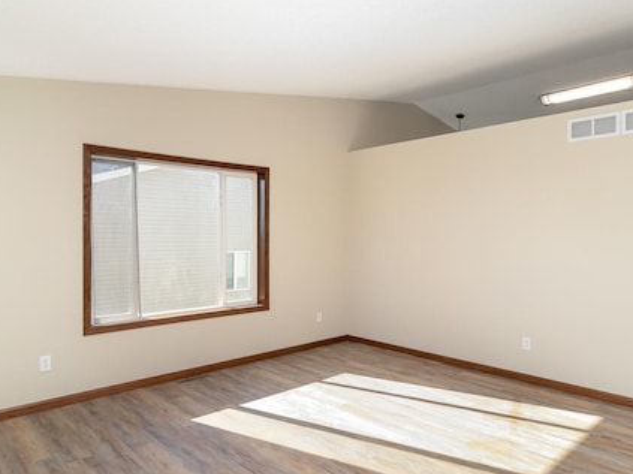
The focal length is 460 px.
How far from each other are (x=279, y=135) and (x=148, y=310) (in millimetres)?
2280

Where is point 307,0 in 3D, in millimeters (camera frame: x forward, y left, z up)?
(2652, 49, 1356)

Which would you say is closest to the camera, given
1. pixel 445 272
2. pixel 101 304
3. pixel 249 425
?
pixel 249 425

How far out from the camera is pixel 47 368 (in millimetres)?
3558

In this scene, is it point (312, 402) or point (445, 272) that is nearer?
point (312, 402)

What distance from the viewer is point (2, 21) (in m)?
2.50

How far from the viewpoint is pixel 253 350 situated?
488 cm

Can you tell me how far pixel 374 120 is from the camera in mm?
5962

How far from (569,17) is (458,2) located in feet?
3.18

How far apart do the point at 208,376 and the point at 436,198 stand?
295 cm

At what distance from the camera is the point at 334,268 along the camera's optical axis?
567cm

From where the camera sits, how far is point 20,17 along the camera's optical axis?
247cm

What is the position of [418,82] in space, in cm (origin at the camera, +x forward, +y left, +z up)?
(483, -108, 162)

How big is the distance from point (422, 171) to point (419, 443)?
296 centimetres

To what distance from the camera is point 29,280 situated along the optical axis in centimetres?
348

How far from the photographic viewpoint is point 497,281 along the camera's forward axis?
438cm

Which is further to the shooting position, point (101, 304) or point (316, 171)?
point (316, 171)

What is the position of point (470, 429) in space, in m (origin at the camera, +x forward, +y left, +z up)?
(3.14, -1.07, -1.34)

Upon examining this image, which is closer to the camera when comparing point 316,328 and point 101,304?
point 101,304

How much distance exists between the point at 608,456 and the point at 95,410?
3.57m

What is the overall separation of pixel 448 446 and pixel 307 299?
2.73 metres

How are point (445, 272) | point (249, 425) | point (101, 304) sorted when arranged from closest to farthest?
point (249, 425)
point (101, 304)
point (445, 272)

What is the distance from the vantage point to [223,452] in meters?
2.85
